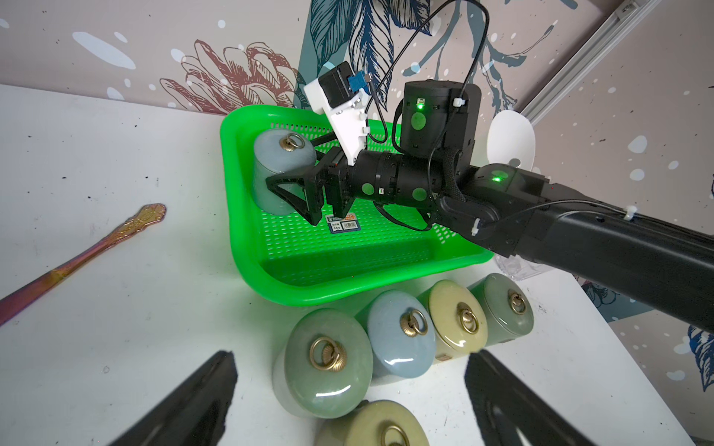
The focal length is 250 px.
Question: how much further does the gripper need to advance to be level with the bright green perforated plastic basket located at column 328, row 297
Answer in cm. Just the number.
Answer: 11.4

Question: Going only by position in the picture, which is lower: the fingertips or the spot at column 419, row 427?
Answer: the spot at column 419, row 427

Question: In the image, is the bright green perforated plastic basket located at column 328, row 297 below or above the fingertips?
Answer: above

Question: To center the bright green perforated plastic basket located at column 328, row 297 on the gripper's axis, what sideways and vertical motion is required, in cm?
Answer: left: 2.2 and down: 7.8

